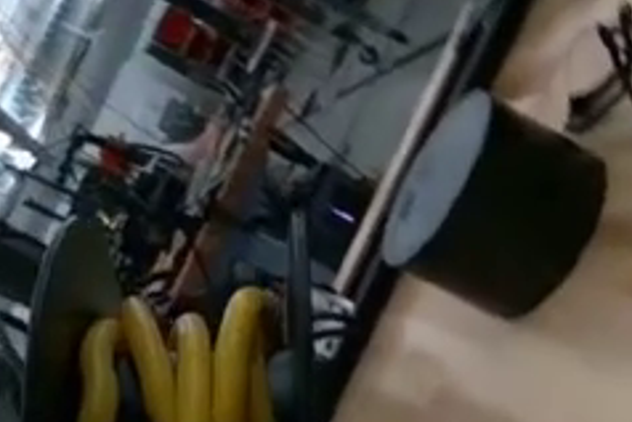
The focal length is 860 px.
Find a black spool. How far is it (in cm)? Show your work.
Pixel: (505, 187)
Edge pixels: (453, 291), (542, 125)
Apparent span = √((542 − 453)² + (291 − 125)²) = 188 px
Physical span ≈ 9.7 cm
Depth = focal length × physical span / apparent span = 860 × 9.7 / 188 = 44.4 cm
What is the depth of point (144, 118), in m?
4.647
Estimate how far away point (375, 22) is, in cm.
482.9
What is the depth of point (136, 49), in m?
4.682
